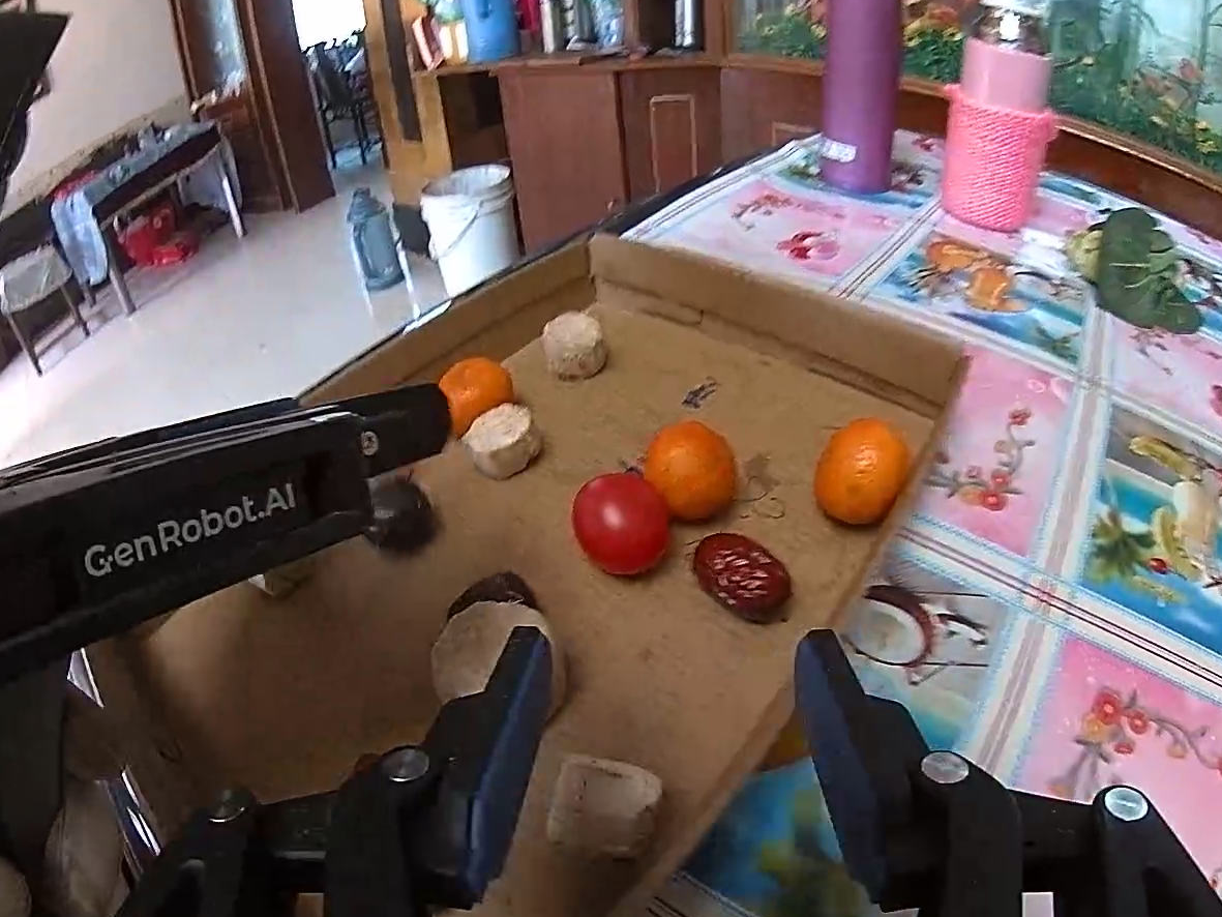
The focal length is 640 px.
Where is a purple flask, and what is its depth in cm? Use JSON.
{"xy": [863, 64], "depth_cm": 39.3}
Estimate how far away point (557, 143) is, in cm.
147.0
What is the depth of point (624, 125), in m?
1.349
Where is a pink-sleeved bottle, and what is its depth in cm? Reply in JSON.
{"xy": [997, 126], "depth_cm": 35.6}
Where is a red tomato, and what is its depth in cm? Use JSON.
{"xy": [620, 522], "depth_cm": 18.6}
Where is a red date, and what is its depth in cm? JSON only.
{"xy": [742, 577], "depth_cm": 18.0}
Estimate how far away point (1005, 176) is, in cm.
38.0
